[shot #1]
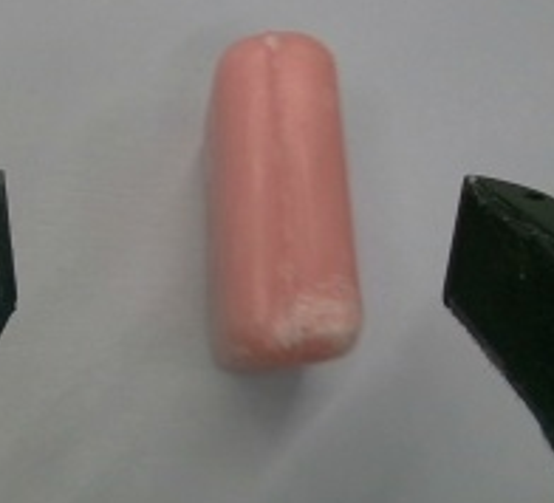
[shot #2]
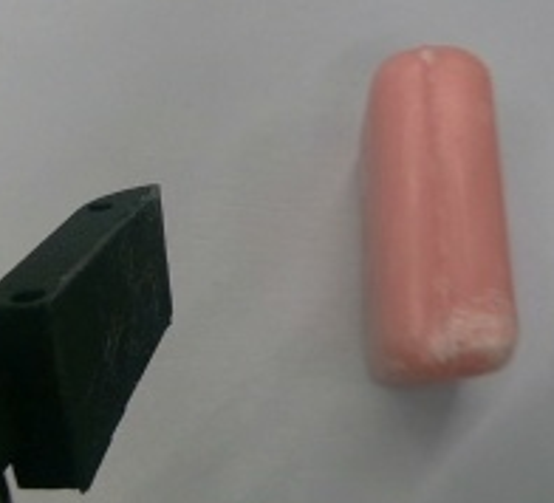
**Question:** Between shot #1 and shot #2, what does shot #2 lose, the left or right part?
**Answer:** right

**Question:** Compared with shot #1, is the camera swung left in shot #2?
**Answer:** yes

